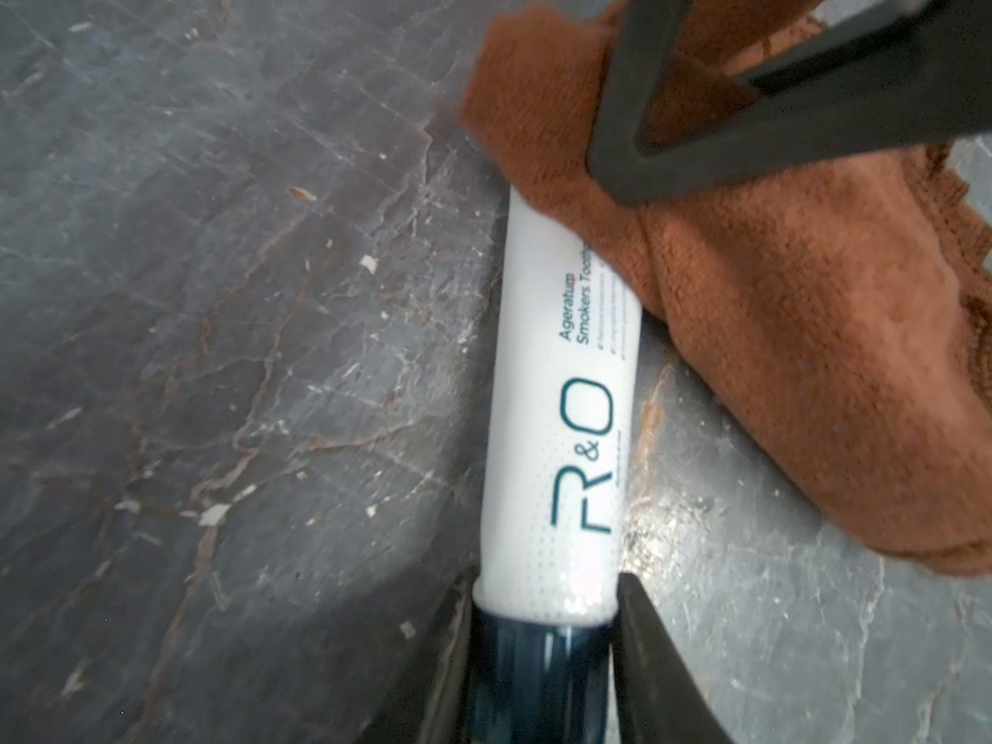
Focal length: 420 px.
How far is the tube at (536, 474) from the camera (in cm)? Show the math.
Physical size ≈ 3.0 cm
Endpoints: (486, 470), (624, 482)
Apparent size = √((624 - 486)² + (482 - 470)²) = 139 px
Distance = focal length · physical size / apparent size = 420 · 3.0 / 139 = 9.1 cm
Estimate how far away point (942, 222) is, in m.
0.160
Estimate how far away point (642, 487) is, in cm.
11.7
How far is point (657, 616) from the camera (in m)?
0.080
